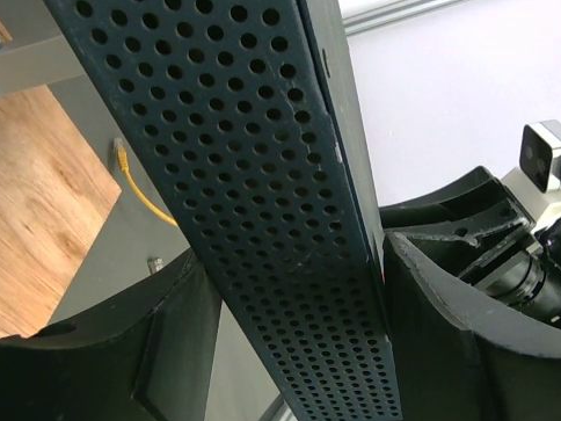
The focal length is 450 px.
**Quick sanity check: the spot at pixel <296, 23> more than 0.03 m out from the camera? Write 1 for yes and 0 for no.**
1

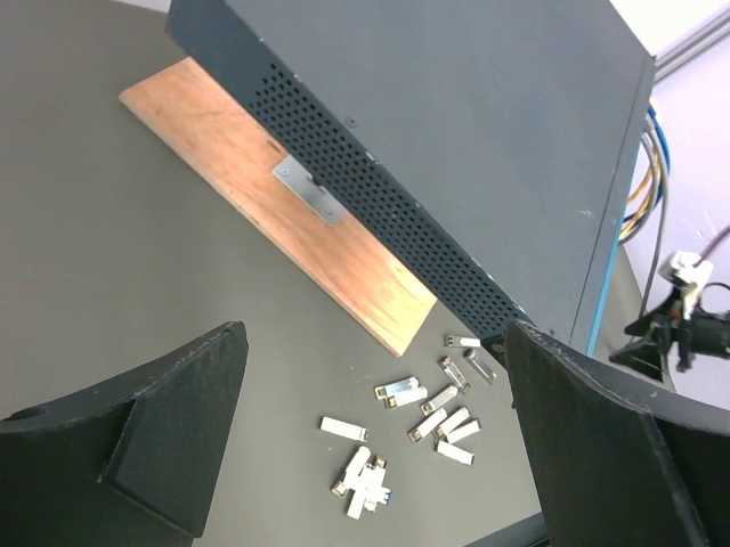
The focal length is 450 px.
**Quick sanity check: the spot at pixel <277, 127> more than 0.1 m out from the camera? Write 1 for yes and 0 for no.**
1

